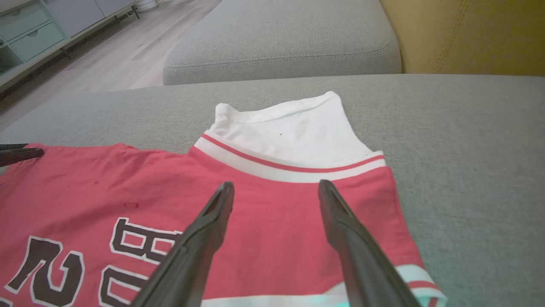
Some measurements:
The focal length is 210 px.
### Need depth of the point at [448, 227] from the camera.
Roughly 13 cm

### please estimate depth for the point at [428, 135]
Roughly 18 cm

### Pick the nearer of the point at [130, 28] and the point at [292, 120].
The point at [292, 120]

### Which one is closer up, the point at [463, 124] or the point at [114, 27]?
The point at [463, 124]

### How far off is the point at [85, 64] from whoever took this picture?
Roughly 169 cm

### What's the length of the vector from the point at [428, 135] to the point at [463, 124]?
Roughly 4 cm

